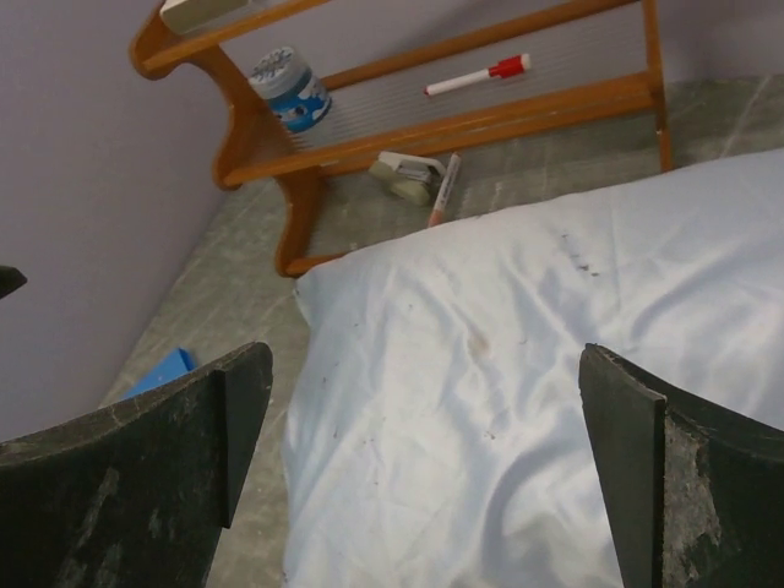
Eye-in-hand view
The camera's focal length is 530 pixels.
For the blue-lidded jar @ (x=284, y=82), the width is 6.1 centimetres.
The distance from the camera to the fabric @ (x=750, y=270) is 29.3 centimetres.
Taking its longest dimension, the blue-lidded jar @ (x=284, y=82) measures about 8.9 centimetres.
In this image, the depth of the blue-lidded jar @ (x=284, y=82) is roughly 56.6 centimetres.
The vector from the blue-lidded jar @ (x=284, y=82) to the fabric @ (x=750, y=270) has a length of 48.5 centimetres.
